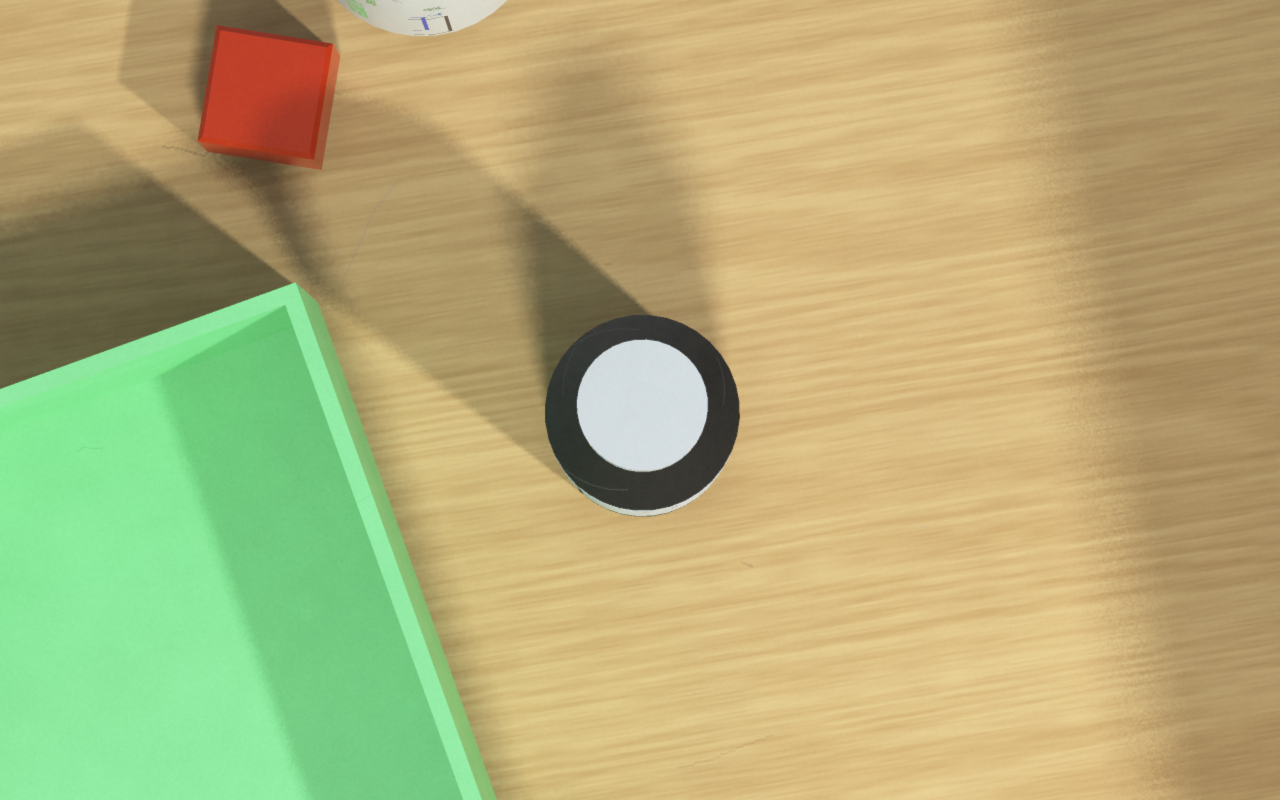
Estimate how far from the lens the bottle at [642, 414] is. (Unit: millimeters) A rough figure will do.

1034 millimetres

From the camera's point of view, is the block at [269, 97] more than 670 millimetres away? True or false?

true

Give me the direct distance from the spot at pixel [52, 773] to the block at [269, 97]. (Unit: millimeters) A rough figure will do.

183 millimetres

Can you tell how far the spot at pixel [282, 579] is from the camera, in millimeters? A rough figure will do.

1163 millimetres

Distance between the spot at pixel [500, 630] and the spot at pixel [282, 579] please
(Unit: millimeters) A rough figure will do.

58 millimetres

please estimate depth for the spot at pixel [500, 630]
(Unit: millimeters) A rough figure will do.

1166 millimetres

